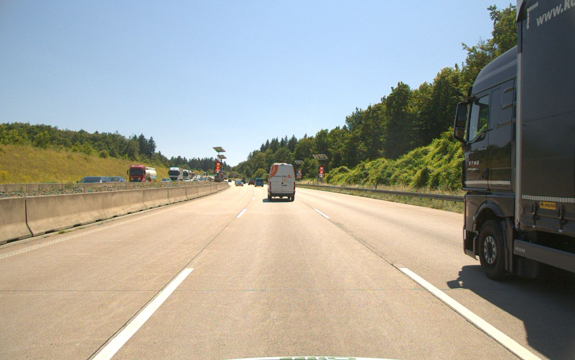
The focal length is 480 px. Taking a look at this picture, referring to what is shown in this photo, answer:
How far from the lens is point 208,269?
332 inches

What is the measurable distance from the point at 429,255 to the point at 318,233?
177 inches

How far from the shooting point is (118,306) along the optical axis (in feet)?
19.4

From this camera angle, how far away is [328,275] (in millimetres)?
7792

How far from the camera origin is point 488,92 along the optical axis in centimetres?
758

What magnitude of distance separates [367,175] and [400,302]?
6759cm

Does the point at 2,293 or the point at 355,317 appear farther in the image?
the point at 2,293

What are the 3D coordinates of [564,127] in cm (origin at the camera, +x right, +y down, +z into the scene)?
(322, -56, 572)

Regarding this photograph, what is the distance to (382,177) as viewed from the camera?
180 ft

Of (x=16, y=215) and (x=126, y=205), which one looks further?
(x=126, y=205)

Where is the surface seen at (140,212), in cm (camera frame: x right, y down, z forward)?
(-717, 161, 2294)

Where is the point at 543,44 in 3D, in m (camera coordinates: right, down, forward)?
(3.46, -1.74, 6.66)

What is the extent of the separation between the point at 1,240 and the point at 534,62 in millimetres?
11504

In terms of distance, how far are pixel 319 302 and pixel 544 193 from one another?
10.5 ft

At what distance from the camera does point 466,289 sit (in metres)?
6.94

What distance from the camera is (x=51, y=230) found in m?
13.8

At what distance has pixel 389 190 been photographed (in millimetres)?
44663

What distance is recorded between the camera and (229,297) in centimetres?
644

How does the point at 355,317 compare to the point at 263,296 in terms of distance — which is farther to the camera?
the point at 263,296

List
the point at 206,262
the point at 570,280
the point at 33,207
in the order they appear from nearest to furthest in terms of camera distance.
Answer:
the point at 570,280, the point at 206,262, the point at 33,207

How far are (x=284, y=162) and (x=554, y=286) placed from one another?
106 ft

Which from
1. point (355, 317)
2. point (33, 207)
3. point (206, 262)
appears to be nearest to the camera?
point (355, 317)

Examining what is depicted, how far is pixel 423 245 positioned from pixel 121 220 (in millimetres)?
12033
